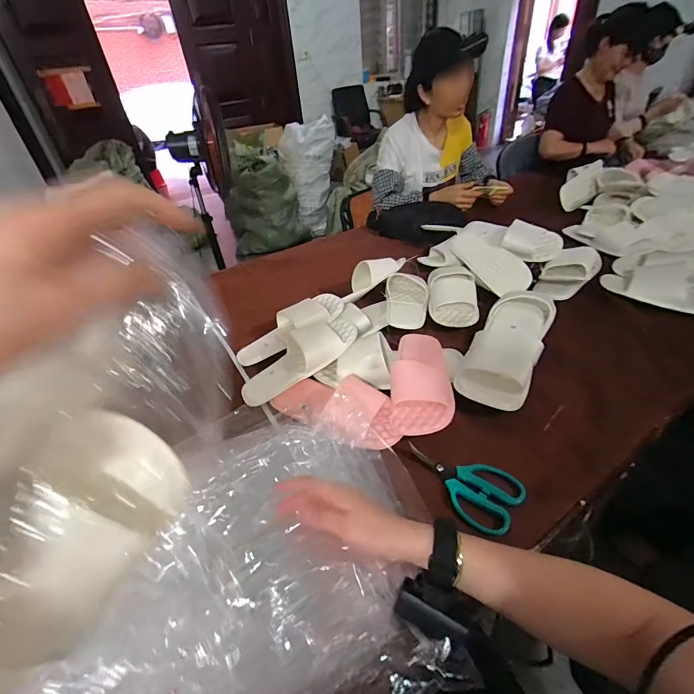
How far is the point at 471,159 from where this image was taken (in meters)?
1.407

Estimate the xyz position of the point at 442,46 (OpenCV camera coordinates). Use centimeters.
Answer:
(28.9, -90.8, 112.5)

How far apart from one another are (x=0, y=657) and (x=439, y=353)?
1.991 ft

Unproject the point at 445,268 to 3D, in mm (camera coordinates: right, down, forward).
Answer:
(241, -191, 914)

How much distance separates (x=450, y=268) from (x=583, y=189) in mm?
680

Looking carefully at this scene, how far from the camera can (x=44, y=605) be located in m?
0.196

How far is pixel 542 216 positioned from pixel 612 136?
142.8 cm

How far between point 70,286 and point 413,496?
0.422 meters

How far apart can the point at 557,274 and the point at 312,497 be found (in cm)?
72.2

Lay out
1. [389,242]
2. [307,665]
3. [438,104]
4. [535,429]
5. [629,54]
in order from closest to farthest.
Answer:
[307,665] → [535,429] → [389,242] → [438,104] → [629,54]

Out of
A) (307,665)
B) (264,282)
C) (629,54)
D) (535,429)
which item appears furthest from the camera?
(629,54)

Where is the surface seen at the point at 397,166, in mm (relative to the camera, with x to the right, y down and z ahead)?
(176, -629, 1294)

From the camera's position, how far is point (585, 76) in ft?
6.208

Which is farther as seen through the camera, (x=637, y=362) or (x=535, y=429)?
(x=637, y=362)

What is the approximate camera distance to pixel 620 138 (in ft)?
6.632

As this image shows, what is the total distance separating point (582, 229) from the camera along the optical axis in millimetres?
1062

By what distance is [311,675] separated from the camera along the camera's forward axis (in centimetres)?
34.0

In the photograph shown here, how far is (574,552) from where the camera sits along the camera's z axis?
0.795m

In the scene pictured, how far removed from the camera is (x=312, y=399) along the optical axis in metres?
0.619

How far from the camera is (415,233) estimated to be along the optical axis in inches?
43.34

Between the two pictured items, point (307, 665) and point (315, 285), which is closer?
point (307, 665)

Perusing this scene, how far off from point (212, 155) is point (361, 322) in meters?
1.633

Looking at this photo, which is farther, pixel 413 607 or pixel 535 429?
pixel 535 429
